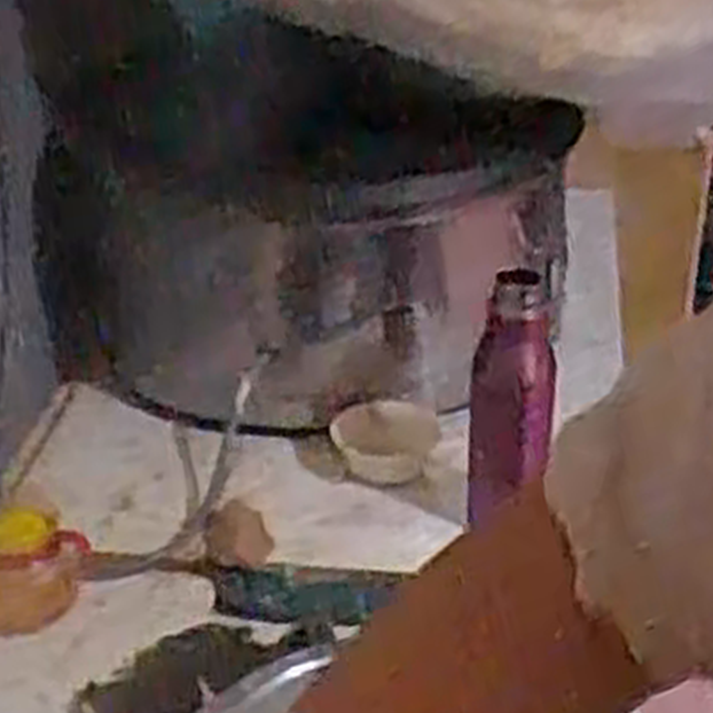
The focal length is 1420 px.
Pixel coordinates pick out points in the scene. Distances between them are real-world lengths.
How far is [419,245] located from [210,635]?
0.436 metres

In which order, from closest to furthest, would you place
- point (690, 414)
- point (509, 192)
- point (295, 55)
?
point (690, 414) < point (295, 55) < point (509, 192)

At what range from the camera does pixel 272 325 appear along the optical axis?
1428 mm

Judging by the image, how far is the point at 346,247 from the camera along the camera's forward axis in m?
1.382

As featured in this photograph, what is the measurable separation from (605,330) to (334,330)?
1.062 feet

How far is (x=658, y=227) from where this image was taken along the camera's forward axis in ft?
4.949

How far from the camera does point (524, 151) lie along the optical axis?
1361mm

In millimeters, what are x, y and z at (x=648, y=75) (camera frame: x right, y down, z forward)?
(279, -268, 1354)

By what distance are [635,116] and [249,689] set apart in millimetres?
690

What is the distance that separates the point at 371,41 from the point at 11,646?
0.605 metres

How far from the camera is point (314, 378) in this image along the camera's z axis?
57.96 inches

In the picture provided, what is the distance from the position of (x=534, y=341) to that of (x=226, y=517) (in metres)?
0.362

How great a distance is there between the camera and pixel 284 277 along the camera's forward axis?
1.397 meters

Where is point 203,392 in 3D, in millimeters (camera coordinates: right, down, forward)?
(-156, 37, 1452)

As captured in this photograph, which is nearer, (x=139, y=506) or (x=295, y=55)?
(x=295, y=55)

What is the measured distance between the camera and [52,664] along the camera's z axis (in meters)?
1.208

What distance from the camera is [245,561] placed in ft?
4.312

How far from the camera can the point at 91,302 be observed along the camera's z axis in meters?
1.375

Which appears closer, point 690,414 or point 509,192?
point 690,414

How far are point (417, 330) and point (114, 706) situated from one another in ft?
1.672

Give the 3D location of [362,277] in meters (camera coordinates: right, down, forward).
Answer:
(0.006, -0.078, 1.408)

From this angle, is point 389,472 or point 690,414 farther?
point 389,472

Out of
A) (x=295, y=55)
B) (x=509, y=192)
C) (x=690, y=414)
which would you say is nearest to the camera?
(x=690, y=414)
